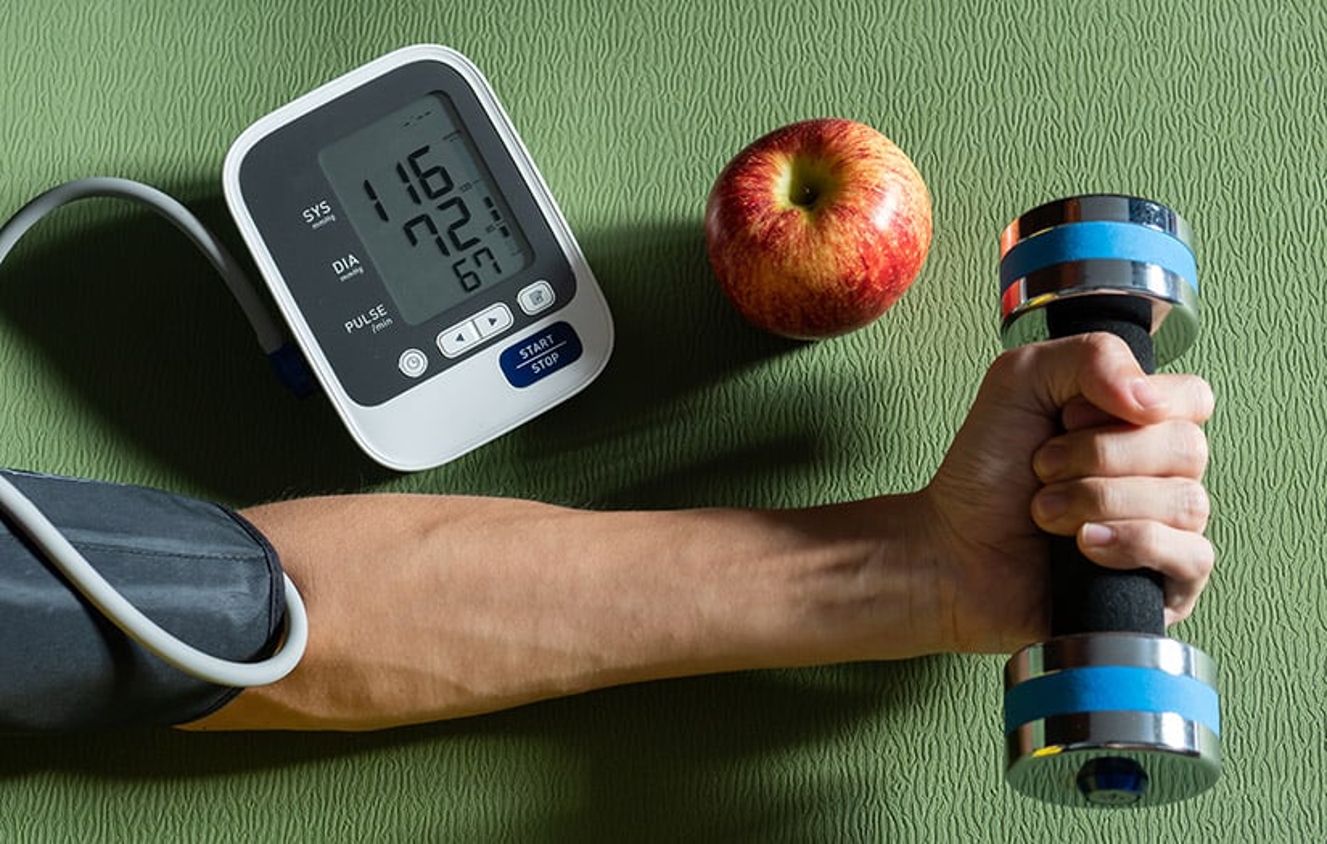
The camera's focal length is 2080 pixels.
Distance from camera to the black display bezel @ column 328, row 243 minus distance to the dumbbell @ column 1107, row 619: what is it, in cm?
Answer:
11.0 centimeters
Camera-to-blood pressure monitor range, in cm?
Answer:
76.0 centimeters
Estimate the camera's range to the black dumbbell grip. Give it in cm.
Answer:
66.5 centimeters
